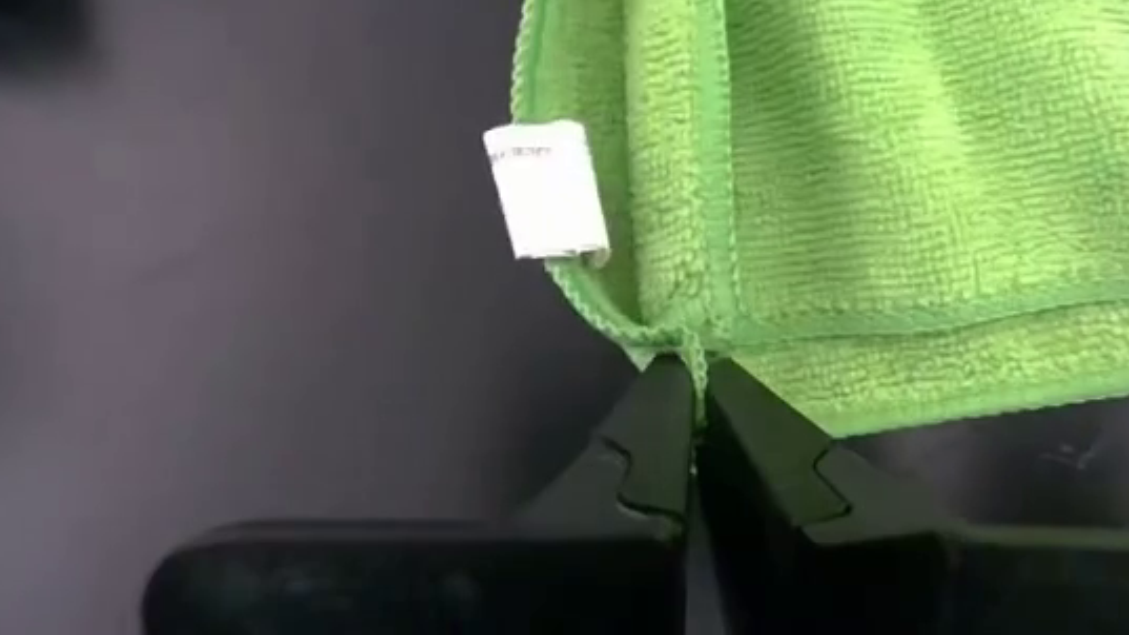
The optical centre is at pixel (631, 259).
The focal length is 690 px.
Measured from the camera, what are the coordinates of the white tag along x right, y up, z forward? Please use cm.
Answer:
(-1.5, 1.8, 11.6)
